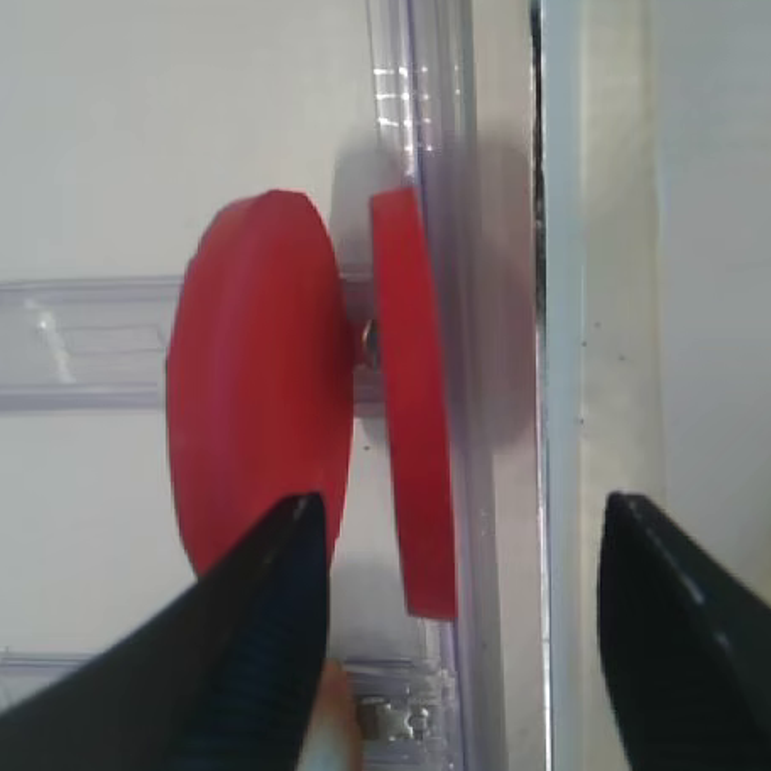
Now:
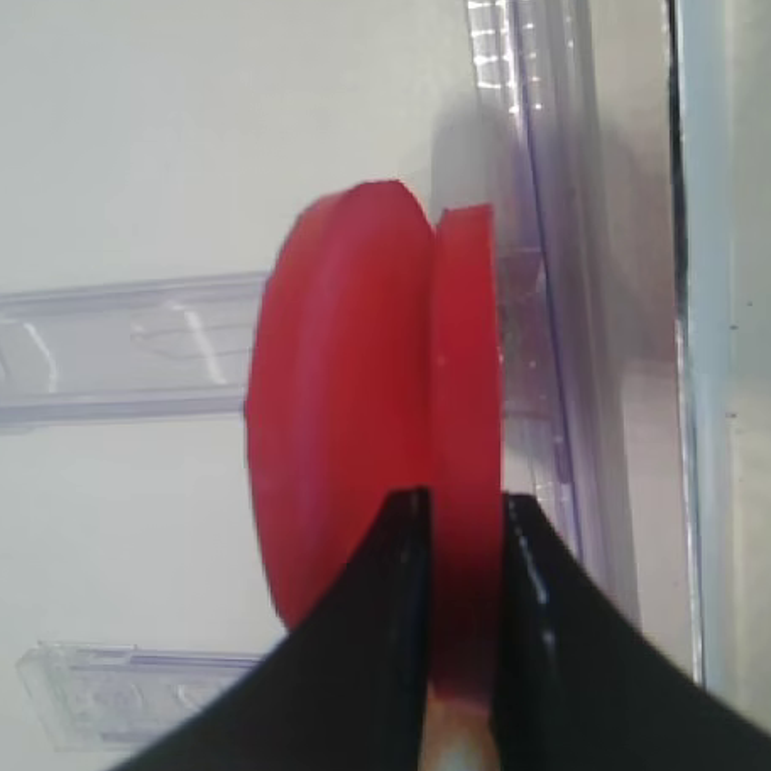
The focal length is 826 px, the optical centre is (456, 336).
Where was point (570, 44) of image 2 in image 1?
[457, 92]
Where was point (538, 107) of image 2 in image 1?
[429, 148]
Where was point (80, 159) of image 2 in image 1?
[2, 162]
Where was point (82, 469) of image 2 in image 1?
out of view
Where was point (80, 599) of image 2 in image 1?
out of view
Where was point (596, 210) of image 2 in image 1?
[473, 236]
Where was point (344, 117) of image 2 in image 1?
[258, 141]
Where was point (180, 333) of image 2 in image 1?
[84, 331]
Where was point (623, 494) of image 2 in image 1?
[487, 490]
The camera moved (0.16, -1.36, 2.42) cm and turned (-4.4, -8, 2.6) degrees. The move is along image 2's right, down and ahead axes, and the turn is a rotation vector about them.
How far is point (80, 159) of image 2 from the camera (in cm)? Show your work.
In image 1: (2, 162)
Lens distortion: small
Without the rotation = (2, 162) rotated by (4.4, 8, -2.6) degrees = (128, 125)
Disparity in x = 128 − 80 = 48 px
Pixels from centre = 128 − 456 = -328 px
Depth = (focal length × move right − pixels from centre × move ahead) / disparity = (826 × 0.16 − (-328) × 2.42) / 48 = (132.16 − (-793.76)) / 48 = 925.92 / 48 = 19.3 cm
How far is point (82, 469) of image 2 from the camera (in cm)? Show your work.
In image 1: out of view, so can't triangulate
Depth by eye ≈ 22.3 cm
